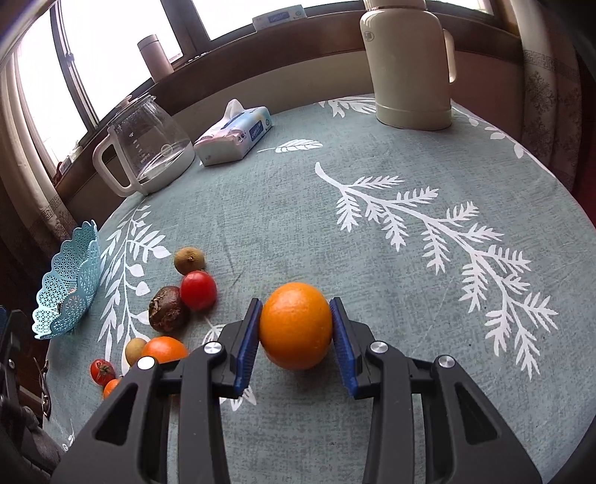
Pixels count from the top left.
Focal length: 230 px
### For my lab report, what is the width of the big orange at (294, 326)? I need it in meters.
0.034 meters

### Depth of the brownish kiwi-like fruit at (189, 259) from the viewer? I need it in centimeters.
18.2 centimeters

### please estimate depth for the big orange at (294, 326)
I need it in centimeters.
9.7 centimeters

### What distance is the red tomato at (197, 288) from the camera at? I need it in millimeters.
156 millimeters

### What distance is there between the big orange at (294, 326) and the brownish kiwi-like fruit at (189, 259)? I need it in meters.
0.127 meters

